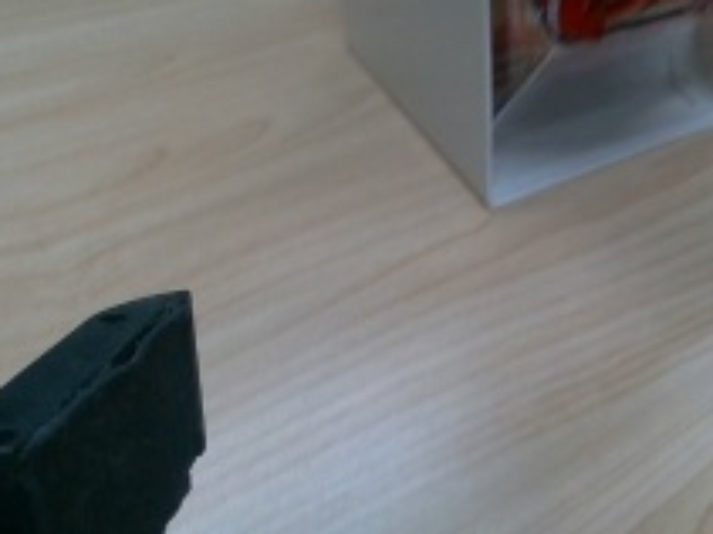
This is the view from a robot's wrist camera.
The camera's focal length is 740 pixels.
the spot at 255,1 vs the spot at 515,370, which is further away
The spot at 255,1 is the more distant one.
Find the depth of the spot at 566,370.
22.7 cm.
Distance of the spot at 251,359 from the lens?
The spot at 251,359 sits about 23.2 cm away.
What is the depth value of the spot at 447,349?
Looks like 23.3 cm.
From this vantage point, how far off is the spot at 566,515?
It's roughly 19.5 cm from the lens.
